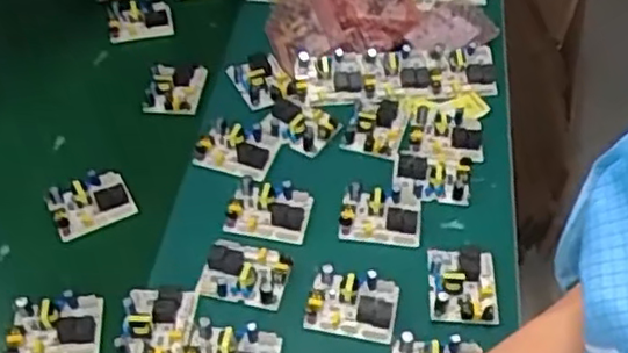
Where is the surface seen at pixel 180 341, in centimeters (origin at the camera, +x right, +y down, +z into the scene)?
(-11.9, 14.7, 69.3)

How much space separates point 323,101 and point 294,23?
0.418ft

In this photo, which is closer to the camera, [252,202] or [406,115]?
[252,202]

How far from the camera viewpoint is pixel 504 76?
96.8 centimetres

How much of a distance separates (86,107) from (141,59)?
134mm

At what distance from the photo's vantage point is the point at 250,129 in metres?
0.88

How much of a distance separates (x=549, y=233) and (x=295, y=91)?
69.9 cm

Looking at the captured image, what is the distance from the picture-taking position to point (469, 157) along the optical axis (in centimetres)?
86.2

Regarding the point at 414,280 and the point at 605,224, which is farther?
the point at 414,280

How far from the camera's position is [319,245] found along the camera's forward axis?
2.561 feet

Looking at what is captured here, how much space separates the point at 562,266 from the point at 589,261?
0.15m

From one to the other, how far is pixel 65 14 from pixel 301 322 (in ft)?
1.99

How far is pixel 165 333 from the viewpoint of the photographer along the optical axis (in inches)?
27.57

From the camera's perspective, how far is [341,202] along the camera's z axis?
32.07 inches

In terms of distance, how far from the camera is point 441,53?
966 mm

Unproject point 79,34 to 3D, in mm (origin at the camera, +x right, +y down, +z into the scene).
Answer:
(-319, -193, 1058)

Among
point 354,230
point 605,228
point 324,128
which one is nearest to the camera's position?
point 605,228

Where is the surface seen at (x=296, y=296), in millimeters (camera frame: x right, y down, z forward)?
(-16, 114, 735)

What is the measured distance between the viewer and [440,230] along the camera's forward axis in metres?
0.80

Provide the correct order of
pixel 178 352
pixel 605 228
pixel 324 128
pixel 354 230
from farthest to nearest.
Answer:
pixel 324 128 > pixel 354 230 > pixel 178 352 > pixel 605 228

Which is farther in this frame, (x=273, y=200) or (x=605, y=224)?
(x=273, y=200)

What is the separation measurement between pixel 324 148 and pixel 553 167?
742 millimetres

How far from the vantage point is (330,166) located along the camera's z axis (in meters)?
0.86
